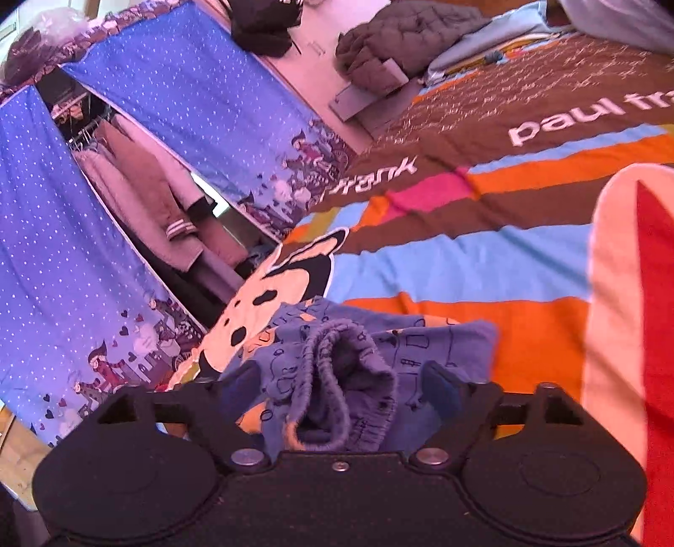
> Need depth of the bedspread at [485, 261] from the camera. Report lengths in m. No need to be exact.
Estimated at 0.24m.
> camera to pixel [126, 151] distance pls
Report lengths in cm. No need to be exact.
The camera is 75cm from pixel [126, 151].
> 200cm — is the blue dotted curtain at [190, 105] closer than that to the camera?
Yes
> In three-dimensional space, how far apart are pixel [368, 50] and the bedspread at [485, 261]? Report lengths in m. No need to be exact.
Looks like 1.35m.
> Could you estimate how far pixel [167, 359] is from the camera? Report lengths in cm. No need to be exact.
80cm, roughly.
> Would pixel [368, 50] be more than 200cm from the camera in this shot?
No
